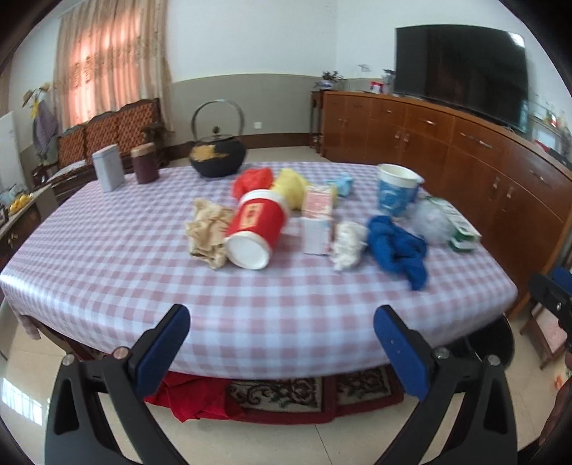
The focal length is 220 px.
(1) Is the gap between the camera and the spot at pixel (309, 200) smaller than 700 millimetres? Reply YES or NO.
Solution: YES
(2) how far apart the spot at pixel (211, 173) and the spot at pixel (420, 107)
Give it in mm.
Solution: ~1272 millimetres
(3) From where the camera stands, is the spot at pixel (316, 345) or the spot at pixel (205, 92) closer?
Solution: the spot at pixel (316, 345)
